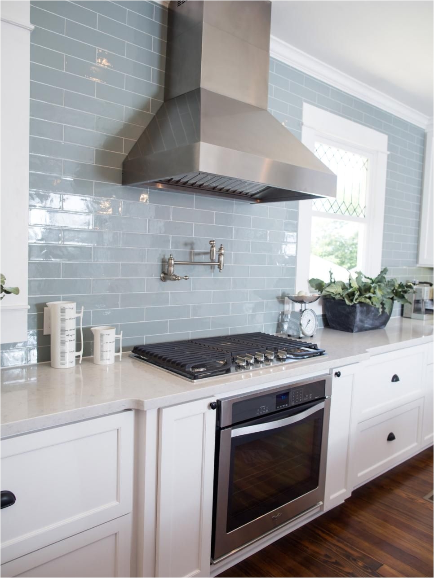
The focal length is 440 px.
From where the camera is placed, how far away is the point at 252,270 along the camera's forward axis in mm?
2686

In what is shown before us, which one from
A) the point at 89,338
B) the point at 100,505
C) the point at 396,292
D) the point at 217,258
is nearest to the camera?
the point at 100,505

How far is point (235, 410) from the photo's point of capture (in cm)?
178

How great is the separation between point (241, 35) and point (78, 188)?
1109mm

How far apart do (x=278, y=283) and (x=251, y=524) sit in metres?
1.44

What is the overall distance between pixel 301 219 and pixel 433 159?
2010 mm

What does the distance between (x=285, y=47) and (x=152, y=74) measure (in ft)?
3.28

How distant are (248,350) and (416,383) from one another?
154 centimetres

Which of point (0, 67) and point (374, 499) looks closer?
point (0, 67)

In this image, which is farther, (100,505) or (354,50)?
(354,50)

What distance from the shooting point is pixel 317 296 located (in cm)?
282

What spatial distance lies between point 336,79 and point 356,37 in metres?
0.51

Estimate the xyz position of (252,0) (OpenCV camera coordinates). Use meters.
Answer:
(0.18, -1.42, 2.17)

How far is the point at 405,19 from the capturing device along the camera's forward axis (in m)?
2.39

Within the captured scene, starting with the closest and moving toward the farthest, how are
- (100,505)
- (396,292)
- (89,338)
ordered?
(100,505) < (89,338) < (396,292)

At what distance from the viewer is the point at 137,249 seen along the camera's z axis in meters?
2.14

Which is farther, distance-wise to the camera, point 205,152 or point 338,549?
point 338,549

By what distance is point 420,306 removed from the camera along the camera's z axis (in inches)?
150

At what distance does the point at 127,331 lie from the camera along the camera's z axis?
7.04ft

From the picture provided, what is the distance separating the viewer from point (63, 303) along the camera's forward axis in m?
1.83

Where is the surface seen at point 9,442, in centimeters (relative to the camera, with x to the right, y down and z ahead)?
(-60, 44, 127)

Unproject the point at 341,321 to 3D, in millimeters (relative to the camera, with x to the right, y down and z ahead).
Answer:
(864, 223, 3068)

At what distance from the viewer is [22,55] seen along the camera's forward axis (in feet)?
5.58
